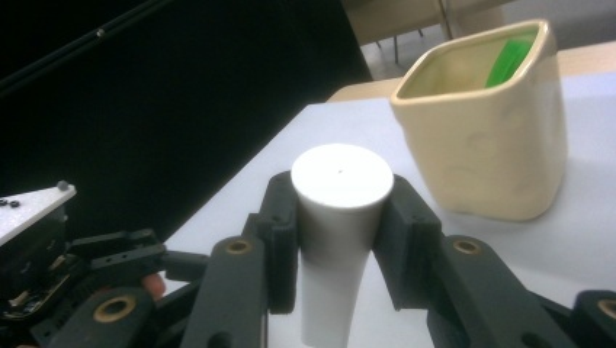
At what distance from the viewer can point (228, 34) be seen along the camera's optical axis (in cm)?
125.6

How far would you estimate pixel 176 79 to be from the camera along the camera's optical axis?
115.0cm

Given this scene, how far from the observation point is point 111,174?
104.4cm

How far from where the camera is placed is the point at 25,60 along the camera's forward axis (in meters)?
0.921

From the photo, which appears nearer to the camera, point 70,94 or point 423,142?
point 423,142

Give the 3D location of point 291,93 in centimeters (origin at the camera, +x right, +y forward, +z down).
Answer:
(-7.0, 143.1, -37.1)

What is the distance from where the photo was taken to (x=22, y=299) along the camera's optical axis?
0.600 ft

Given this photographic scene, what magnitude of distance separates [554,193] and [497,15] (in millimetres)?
2084

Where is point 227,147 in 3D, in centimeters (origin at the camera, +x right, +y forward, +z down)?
(-32.0, 127.2, -11.3)

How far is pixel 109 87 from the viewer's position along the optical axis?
103.3 centimetres

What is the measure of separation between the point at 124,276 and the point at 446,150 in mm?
235

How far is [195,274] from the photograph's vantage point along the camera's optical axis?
23.1 centimetres

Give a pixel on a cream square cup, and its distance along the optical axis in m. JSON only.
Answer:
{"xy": [487, 137], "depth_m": 0.181}

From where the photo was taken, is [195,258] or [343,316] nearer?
[343,316]

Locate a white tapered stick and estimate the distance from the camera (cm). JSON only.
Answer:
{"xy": [337, 239], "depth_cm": 8.9}

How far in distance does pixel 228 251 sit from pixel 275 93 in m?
1.375

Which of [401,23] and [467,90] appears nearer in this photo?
[467,90]

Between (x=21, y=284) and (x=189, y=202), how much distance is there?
1.049 m

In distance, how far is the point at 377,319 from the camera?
0.733 feet
